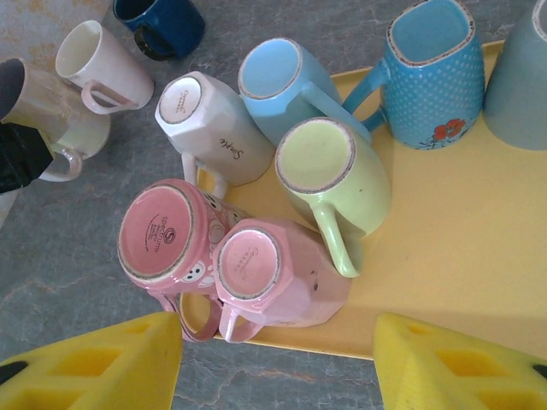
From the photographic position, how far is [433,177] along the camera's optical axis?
0.290 meters

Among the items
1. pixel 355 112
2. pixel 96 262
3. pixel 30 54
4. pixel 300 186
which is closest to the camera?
pixel 300 186

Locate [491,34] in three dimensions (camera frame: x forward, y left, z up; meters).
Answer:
(0.306, -0.198, 0.155)

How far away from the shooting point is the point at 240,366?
12.48 inches

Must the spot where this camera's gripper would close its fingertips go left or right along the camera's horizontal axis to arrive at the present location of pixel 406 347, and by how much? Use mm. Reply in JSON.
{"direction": "right", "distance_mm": 27}

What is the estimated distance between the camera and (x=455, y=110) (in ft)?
0.811

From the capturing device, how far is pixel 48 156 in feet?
1.193

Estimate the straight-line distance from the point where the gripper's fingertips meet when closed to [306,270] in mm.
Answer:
125

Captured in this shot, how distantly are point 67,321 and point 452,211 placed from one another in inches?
18.42

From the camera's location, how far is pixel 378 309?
27.9cm

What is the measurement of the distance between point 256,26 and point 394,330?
0.445 meters

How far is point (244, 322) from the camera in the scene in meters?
0.303

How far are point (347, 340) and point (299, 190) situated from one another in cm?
14.4

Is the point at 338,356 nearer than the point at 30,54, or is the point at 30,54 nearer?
the point at 338,356

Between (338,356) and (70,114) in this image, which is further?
(70,114)

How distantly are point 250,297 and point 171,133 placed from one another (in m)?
0.160

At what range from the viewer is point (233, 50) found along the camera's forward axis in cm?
44.0

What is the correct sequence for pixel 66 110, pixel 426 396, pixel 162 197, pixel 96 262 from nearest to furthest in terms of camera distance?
pixel 426 396 < pixel 162 197 < pixel 66 110 < pixel 96 262

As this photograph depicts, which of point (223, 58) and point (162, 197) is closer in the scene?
point (162, 197)

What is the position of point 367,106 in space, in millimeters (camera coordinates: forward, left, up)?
(336, -91, 97)

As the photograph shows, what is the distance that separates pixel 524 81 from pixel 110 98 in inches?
17.15

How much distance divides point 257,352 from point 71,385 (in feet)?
0.920

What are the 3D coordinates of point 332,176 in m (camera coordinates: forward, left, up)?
(0.219, -0.037, 0.017)

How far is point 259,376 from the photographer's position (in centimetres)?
30.7

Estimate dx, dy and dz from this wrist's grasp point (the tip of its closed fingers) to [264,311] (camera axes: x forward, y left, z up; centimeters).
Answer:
(11.5, 0.8, -3.3)

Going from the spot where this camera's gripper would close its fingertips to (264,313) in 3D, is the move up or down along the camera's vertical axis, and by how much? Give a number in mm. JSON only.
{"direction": "down", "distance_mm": 35}

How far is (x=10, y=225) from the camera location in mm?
544
